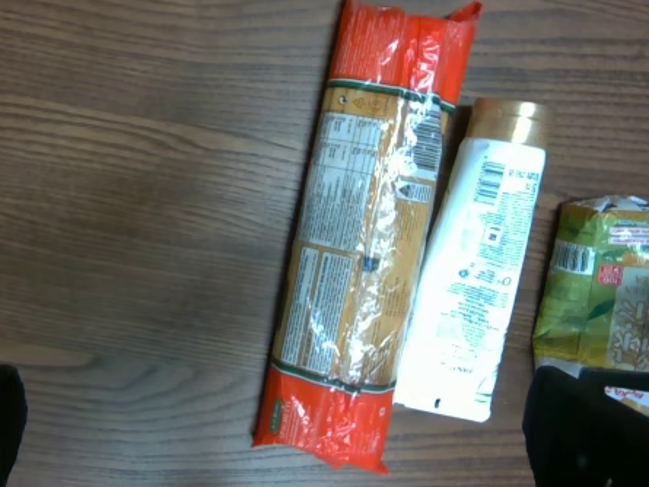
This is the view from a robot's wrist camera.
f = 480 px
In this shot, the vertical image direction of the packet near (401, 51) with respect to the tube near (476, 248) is up.
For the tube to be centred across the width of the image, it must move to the left.
